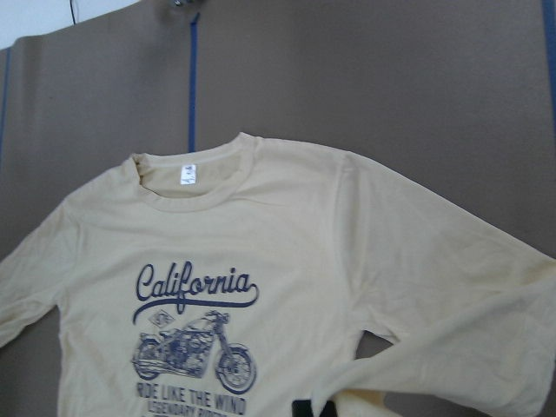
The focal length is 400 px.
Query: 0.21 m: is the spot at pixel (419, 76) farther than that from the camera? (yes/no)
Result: yes
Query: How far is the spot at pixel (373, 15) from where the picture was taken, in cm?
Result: 44.5 cm
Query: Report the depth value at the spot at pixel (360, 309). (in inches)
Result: 15.7 in
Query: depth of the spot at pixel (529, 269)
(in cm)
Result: 35.4 cm
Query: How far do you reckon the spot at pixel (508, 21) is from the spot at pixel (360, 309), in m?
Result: 0.317 m
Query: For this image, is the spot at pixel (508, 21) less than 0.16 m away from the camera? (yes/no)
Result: no
